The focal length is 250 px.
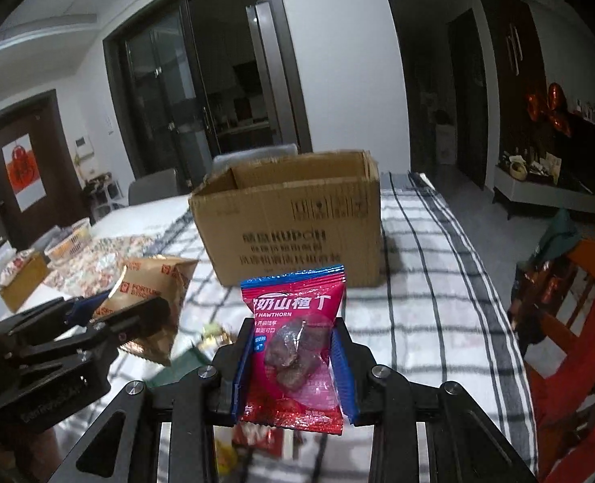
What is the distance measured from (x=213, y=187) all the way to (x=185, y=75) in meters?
1.681

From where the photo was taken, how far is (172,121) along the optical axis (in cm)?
161.6

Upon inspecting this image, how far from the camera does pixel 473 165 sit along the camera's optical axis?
2373 mm

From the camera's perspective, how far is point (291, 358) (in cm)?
9.5

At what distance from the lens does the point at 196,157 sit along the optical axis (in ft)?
5.778

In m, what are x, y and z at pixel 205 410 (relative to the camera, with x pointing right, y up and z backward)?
(-0.027, -0.050, -0.058)

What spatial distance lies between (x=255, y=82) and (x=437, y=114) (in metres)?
2.652

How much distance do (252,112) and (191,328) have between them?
12.652ft

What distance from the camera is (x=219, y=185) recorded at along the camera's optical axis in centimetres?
37.0

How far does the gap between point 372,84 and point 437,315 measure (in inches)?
52.80

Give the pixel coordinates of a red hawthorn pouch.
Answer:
[295, 342]

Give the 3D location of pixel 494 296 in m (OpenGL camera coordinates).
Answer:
(0.263, -0.068, -0.250)

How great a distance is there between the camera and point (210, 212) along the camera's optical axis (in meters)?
0.294

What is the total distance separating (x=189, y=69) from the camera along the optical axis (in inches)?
53.14

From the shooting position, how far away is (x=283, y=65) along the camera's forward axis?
1198 mm

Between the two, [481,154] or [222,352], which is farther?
[481,154]

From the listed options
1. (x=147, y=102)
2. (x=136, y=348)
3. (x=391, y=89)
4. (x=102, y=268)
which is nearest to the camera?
(x=136, y=348)

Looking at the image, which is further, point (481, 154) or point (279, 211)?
point (481, 154)
